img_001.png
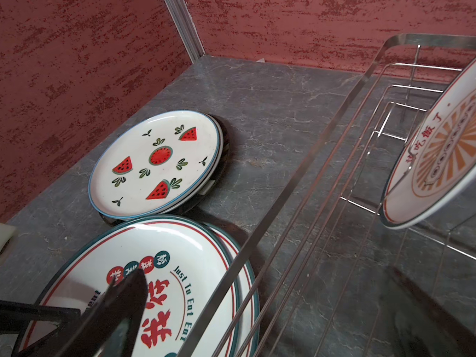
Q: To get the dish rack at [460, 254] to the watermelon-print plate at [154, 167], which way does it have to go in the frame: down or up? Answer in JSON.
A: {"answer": "up"}
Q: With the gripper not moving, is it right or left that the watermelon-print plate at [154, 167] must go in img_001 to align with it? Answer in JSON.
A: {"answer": "right"}
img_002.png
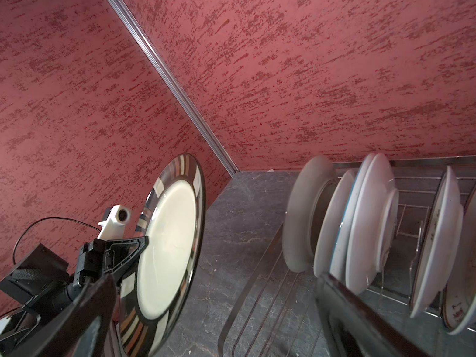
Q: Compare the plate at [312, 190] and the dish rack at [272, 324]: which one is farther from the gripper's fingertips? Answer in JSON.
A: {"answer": "dish rack"}
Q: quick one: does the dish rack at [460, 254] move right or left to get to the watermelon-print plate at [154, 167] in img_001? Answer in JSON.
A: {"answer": "left"}
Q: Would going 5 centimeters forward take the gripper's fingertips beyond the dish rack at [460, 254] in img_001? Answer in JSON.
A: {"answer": false}
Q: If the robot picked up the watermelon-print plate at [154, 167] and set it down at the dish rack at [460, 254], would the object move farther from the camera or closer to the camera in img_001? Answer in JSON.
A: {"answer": "closer"}
